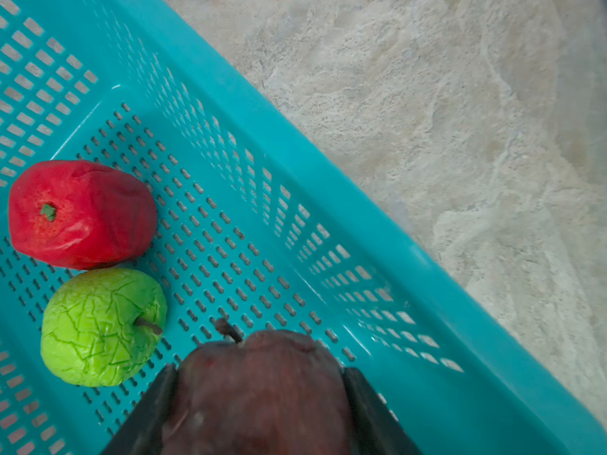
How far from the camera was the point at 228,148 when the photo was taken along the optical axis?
13.2cm

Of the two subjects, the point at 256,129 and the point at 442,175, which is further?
the point at 442,175

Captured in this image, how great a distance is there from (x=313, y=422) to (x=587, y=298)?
0.701ft

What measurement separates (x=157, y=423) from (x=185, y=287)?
140 mm

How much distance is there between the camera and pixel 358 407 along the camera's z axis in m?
0.079

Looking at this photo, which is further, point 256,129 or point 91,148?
point 91,148

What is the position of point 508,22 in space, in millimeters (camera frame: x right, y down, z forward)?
(142, -135, 213)

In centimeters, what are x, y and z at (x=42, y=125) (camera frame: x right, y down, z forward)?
(-20.6, -7.5, 19.4)

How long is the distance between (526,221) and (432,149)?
2.89 inches

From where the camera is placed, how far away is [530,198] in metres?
0.202

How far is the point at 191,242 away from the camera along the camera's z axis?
0.655 ft

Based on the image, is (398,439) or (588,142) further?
(588,142)

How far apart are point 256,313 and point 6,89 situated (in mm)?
227

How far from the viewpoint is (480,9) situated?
21.4 centimetres

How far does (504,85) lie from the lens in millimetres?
209

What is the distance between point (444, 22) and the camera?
0.699 ft

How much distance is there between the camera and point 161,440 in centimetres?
7.0

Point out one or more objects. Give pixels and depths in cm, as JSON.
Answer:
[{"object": "dark red apple", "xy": [259, 405], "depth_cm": 6.9}]
